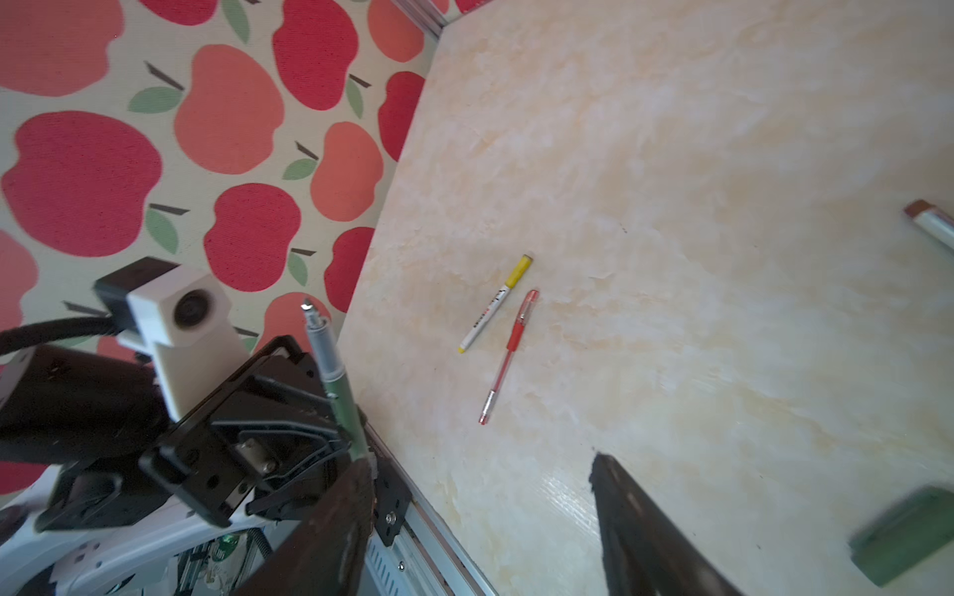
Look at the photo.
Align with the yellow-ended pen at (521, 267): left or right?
Right.
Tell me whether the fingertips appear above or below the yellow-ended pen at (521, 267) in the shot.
Below.
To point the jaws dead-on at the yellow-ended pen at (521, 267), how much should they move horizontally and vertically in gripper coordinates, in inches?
Right: 2.0 inches, then down: 2.7 inches.
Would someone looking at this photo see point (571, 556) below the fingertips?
Yes.
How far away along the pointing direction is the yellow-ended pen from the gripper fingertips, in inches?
Roughly 11.3 inches.
